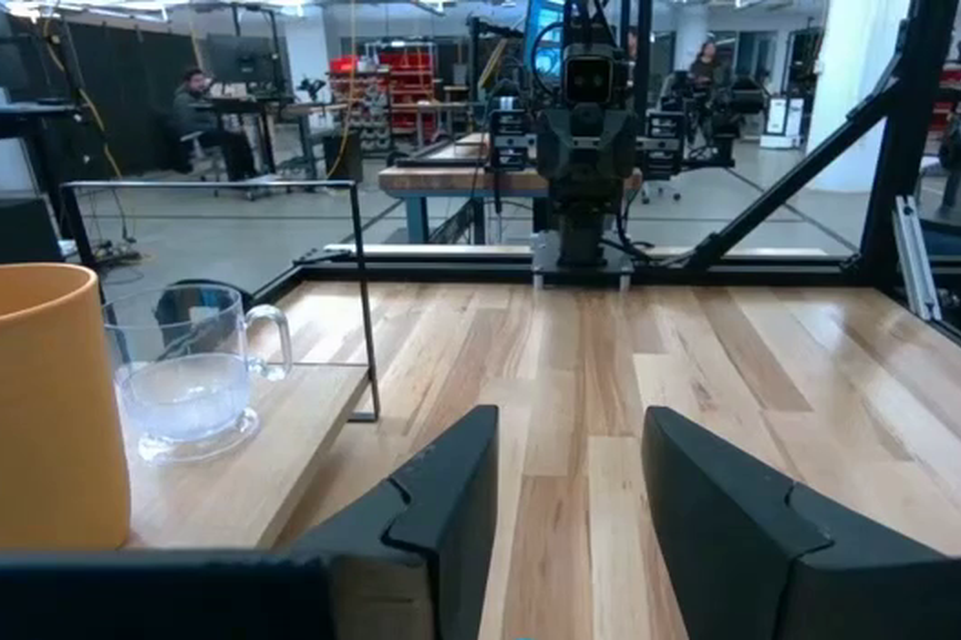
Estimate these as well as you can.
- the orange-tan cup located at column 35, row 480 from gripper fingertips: 227 millimetres
